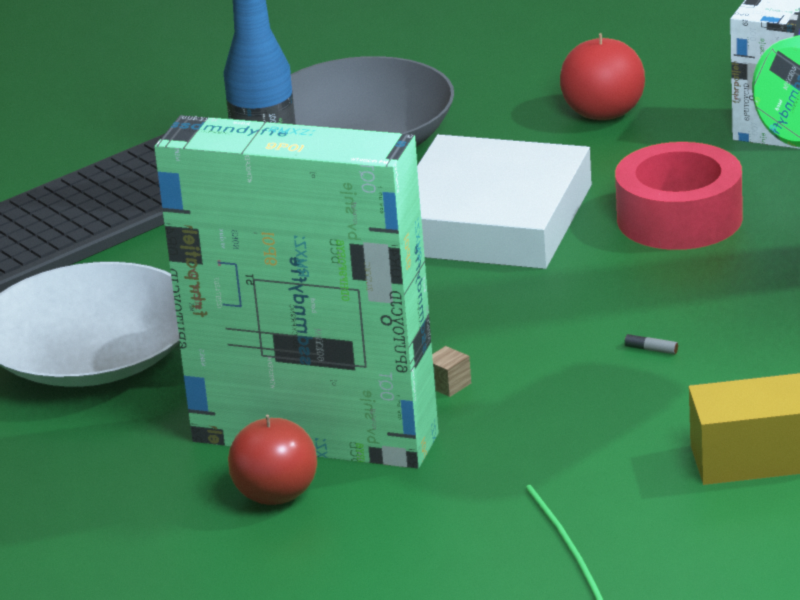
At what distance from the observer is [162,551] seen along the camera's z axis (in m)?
2.319

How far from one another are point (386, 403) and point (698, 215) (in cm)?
41.8

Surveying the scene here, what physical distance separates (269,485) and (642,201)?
0.503 m

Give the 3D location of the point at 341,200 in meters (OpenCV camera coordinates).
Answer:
(-0.044, -0.075, 2.284)

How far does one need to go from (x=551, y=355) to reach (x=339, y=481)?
0.243 metres

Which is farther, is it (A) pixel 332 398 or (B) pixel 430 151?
(B) pixel 430 151

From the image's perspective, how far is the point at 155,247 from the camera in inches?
107.66

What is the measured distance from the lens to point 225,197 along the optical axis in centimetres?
231.6

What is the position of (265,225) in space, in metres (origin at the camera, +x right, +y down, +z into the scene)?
(-0.103, -0.057, 2.318)

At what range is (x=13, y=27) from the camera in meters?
3.167

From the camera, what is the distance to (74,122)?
9.726 ft

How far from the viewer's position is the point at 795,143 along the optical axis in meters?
2.287

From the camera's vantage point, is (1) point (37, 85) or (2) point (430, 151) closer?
(2) point (430, 151)

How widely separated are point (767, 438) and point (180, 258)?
1.557 feet

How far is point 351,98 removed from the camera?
2.925 meters

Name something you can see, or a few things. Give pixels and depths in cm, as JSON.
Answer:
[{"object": "keyboard", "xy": [80, 214], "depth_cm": 276.3}]

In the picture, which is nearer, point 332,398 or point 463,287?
point 332,398

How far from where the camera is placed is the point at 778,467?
2341 mm
